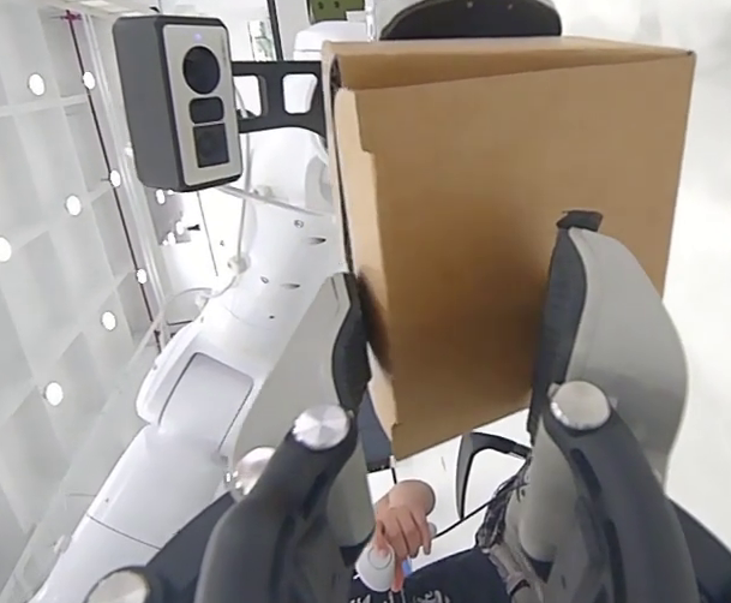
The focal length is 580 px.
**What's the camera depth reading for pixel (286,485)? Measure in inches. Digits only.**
3.3

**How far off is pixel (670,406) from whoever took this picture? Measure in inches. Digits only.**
3.4

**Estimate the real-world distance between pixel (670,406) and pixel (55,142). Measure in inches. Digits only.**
250.9

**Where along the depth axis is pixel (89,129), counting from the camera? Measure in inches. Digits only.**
237.2

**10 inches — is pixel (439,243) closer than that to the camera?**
yes

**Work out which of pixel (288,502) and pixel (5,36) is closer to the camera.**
pixel (288,502)

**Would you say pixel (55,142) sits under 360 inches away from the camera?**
yes

